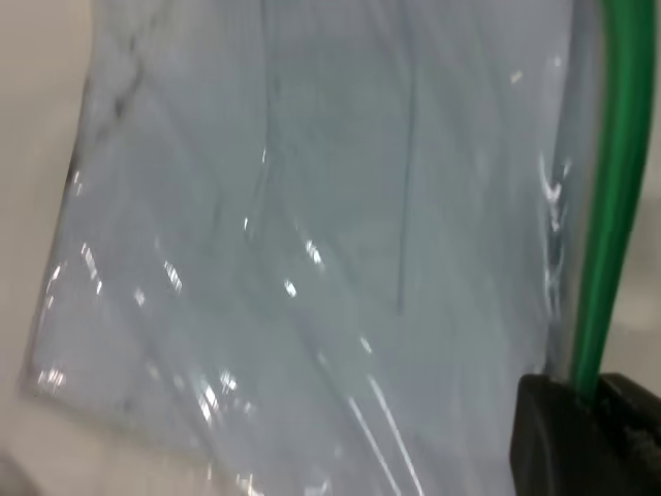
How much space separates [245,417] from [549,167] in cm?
14.4

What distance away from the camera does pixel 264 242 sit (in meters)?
0.24

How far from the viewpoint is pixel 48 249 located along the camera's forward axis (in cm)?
26.9

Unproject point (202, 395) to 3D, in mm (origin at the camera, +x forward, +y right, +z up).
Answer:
(249, -48, -56)

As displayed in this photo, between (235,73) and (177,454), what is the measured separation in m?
0.15

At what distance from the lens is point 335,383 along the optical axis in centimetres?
23.2

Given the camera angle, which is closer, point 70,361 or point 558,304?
point 558,304

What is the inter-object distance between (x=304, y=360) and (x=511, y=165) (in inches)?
4.01

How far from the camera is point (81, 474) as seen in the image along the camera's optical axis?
0.881 feet

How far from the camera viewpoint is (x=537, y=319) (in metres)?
0.21

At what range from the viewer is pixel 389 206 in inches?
8.82

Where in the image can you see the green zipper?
(608,217)

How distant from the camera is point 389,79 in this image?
0.22 metres

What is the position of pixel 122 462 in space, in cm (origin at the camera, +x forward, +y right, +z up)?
(26.2, -8.4, -8.6)

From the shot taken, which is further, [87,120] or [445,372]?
[87,120]

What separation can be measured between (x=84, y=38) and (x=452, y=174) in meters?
0.16

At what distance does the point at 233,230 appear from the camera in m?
0.24
